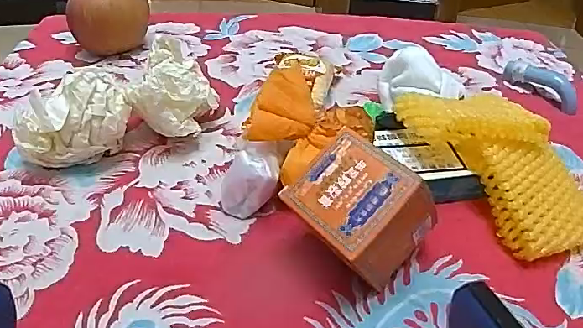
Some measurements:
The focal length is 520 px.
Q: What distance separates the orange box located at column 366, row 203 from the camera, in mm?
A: about 201 mm
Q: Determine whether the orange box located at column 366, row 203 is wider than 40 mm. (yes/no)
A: yes
